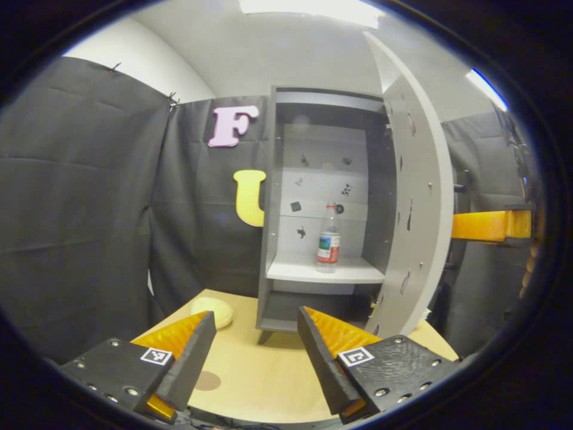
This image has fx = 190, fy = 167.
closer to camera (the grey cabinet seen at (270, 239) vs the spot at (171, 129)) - the grey cabinet seen at (270, 239)
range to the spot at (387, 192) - 55.0cm
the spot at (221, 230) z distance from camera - 93.1cm
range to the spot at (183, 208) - 91.9cm
